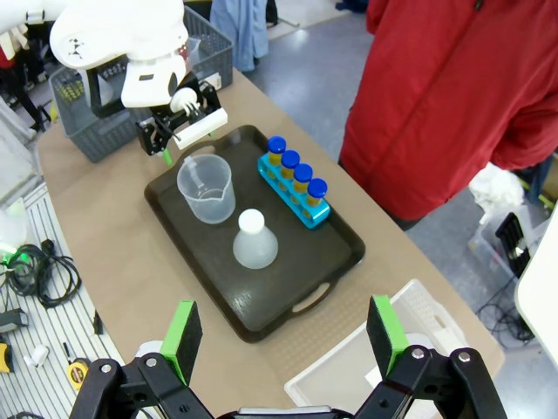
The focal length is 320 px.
The z-distance from the camera to the spot at (118, 336) is 52 centimetres.
Of the spot at (500, 326) and the spot at (520, 188), the lower depth value goes to the spot at (500, 326).
Between the spot at (33, 161) and the spot at (230, 226), the more distant from the lens is the spot at (33, 161).
The range from the camera to the spot at (442, 182) is 58 centimetres.
Looking through the camera, the spot at (35, 298) is about 66 centimetres away.
